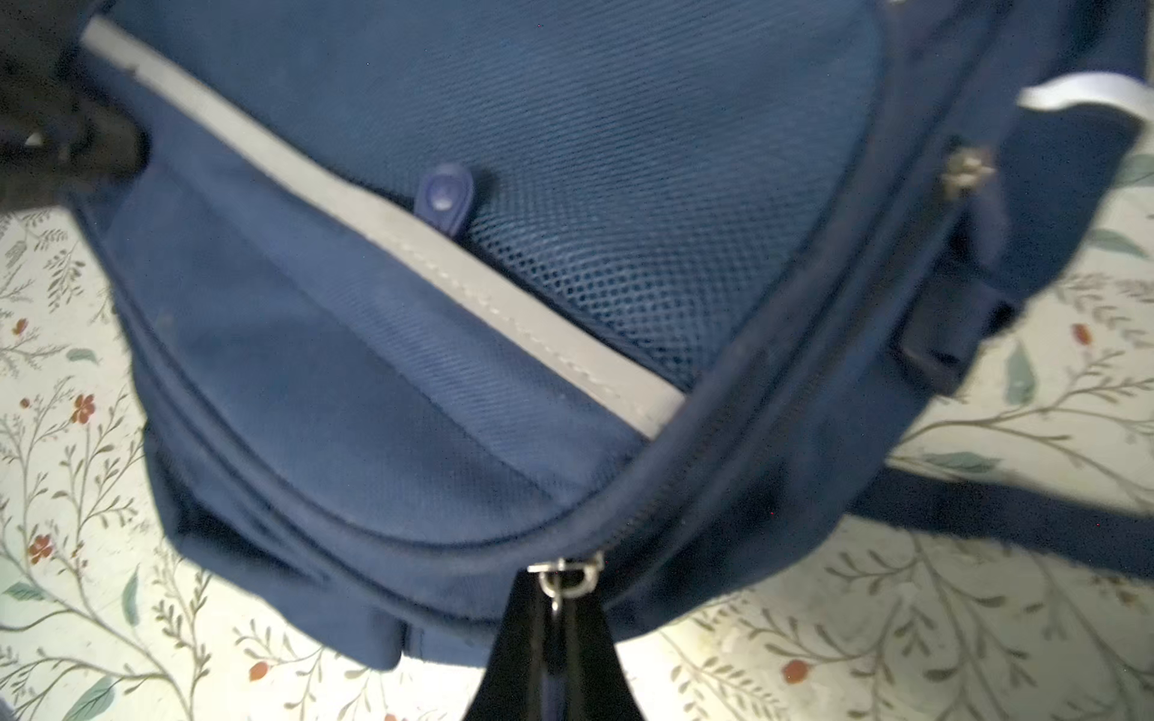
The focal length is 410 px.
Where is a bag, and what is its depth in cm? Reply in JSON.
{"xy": [598, 346], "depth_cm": 7.7}
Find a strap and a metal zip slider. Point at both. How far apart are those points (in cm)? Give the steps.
Strap: at (967, 509), depth ≈ 16.9 cm
Metal zip slider: at (550, 572), depth ≈ 8.4 cm
Difference in the image plane ≈ 17.4 cm
Depth difference = 16.9 − 8.4 = 8.5 cm
Total distance = √(difference in the image plane² + depth difference²) = √(17.4² + 8.5²) = 19.4 cm
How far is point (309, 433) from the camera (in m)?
0.094
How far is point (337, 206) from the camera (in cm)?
9.5
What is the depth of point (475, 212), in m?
0.087
